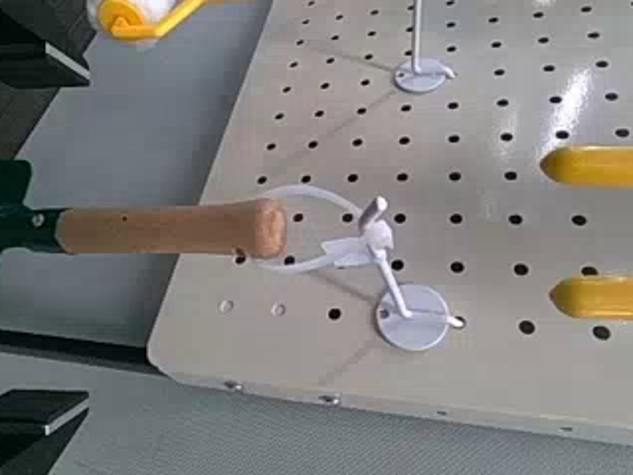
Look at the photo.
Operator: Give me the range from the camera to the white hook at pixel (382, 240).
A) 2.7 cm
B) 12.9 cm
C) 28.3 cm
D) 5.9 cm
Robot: B)
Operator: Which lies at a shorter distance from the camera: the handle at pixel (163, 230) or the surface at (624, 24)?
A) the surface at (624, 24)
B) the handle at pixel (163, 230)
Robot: B)
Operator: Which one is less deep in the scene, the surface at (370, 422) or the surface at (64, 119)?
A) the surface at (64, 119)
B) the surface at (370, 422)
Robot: B)
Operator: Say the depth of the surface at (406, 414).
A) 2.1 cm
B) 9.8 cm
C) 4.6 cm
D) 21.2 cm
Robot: D)
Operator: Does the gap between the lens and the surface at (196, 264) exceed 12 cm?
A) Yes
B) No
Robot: A)
